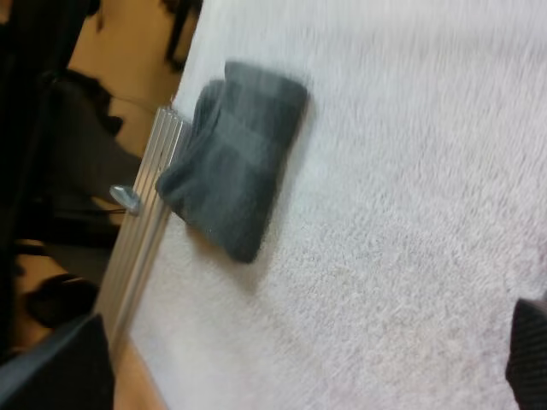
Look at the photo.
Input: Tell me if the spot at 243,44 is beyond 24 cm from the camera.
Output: Yes
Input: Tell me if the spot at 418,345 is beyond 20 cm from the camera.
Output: Yes
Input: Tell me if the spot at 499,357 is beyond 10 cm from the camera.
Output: Yes
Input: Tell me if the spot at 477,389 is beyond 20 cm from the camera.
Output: Yes
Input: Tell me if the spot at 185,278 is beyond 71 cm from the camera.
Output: No
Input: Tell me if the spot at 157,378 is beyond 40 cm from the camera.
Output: Yes
